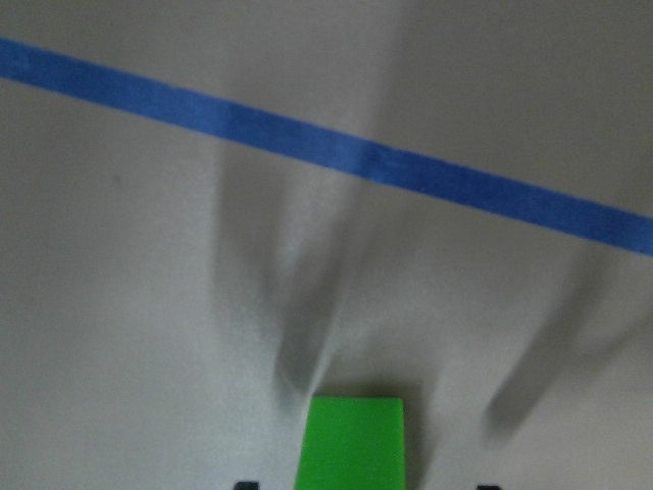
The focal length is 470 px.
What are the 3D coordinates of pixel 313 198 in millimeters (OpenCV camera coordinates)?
(-4, -12, 126)

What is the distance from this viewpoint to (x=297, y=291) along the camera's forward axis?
0.141 metres

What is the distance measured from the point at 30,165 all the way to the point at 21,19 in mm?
38

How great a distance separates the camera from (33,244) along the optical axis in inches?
5.65

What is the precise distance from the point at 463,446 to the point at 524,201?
3.67 inches

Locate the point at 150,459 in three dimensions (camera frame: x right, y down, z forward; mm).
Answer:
(-70, 86, 187)

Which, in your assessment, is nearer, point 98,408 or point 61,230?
point 61,230

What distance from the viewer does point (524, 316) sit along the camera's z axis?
0.136 m

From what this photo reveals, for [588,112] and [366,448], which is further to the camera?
[366,448]

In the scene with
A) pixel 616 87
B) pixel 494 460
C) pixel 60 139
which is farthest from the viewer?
pixel 494 460

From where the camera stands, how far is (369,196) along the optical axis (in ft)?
0.407

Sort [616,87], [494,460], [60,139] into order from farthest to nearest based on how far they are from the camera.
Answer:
1. [494,460]
2. [60,139]
3. [616,87]

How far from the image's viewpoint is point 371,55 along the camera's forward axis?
107 mm

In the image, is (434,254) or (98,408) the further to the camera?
(98,408)

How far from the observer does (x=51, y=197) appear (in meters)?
0.135

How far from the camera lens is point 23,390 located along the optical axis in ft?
0.580

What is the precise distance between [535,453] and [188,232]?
0.137 metres

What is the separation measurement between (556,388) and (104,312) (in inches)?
5.75

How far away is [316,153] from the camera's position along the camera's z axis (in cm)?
12.0

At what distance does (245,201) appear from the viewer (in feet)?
0.422

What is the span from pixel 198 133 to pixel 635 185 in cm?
10.9

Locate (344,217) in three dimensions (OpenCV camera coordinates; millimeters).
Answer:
(4, -7, 128)

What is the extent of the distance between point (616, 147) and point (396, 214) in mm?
54
